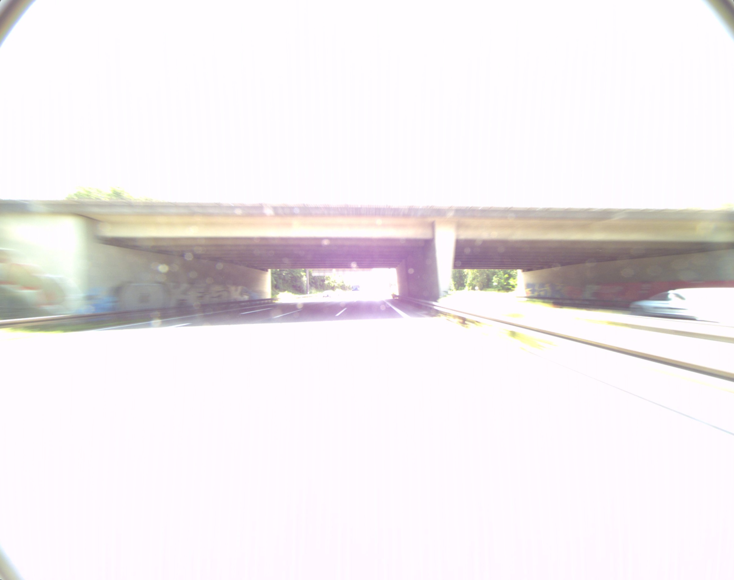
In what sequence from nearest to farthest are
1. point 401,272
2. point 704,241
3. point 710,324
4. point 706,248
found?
1. point 710,324
2. point 704,241
3. point 706,248
4. point 401,272

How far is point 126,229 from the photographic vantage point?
613 inches

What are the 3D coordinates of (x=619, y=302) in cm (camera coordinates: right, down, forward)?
(2410, 90, 2478)

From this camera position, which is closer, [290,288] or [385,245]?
[385,245]

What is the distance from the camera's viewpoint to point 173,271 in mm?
21296

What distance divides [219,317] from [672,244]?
115ft

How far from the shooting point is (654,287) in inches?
922

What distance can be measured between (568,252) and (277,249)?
2569cm

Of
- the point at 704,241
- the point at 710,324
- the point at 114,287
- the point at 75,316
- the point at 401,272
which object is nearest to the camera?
the point at 710,324

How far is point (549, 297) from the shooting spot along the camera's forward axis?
1352 inches

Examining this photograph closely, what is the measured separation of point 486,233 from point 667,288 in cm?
1934

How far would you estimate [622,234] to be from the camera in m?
17.4

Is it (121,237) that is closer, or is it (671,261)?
(121,237)

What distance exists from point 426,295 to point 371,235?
7.04 m

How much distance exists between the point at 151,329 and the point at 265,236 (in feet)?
25.0

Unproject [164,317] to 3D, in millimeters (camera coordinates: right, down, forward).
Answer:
(-15171, 1822, 19134)

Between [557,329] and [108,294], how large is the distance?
76.4 ft

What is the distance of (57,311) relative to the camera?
1443 cm

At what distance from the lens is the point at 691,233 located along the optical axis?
17.7 metres

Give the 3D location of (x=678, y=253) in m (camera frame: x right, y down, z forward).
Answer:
(27.16, -3.47, 22.54)

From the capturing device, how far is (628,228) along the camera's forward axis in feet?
57.1

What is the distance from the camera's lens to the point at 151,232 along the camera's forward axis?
15.7m

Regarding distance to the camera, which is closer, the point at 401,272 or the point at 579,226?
the point at 579,226
